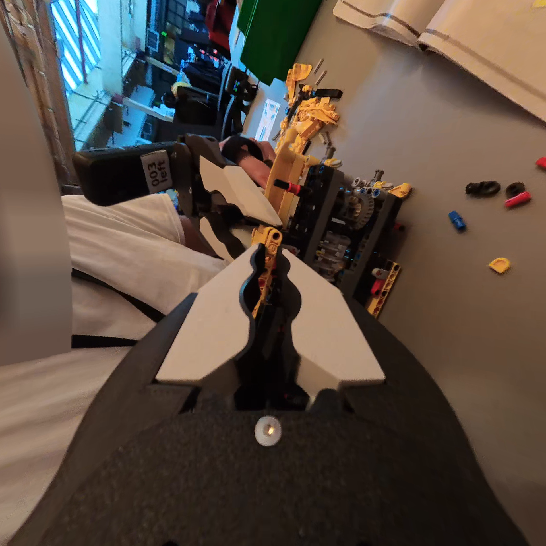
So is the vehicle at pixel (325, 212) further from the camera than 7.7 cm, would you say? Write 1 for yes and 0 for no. 1
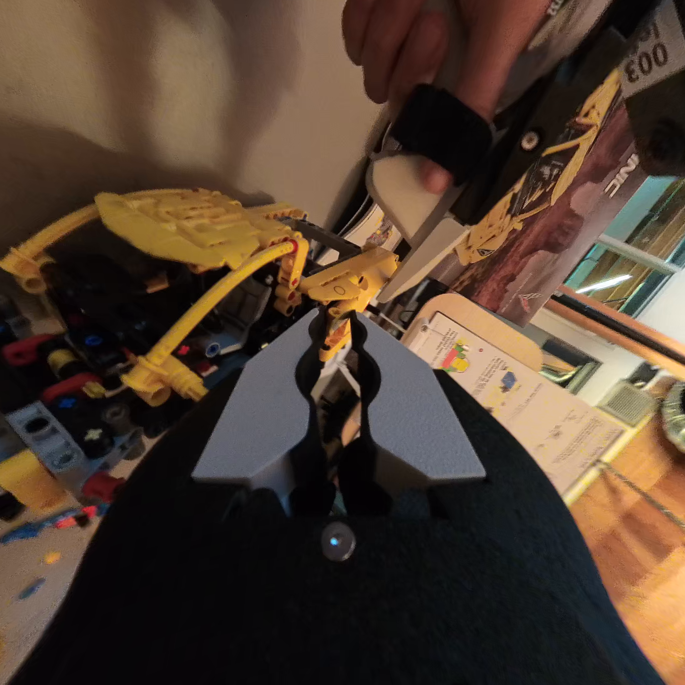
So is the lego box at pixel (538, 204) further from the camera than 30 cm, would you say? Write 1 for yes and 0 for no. 1
